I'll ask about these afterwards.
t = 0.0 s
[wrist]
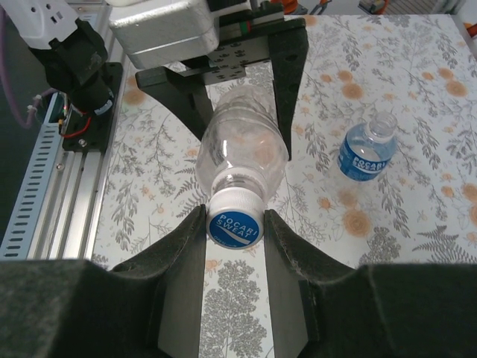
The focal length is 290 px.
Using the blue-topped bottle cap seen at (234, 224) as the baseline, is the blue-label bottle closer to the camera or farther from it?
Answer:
farther
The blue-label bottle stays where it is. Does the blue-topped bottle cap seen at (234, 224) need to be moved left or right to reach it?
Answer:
right
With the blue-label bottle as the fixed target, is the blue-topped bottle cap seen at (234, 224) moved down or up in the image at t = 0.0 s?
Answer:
up
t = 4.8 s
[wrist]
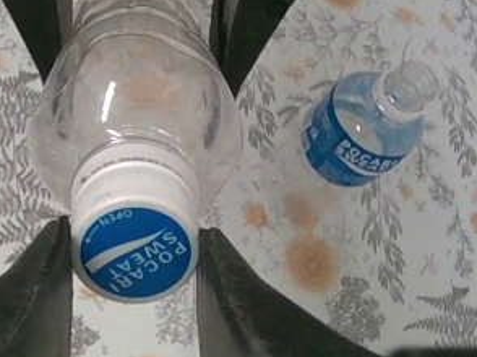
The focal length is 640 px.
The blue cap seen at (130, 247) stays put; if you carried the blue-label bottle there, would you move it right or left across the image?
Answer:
left
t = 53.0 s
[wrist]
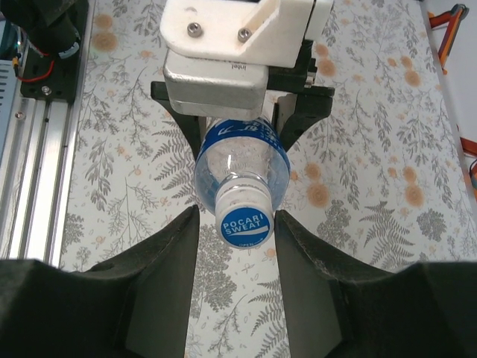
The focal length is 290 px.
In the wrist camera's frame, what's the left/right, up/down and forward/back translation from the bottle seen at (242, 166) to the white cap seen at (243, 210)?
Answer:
right 0mm, down 23mm, back 27mm
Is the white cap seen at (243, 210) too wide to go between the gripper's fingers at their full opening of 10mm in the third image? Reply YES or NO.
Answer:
YES
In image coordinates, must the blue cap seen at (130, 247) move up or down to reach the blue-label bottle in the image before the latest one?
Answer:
up
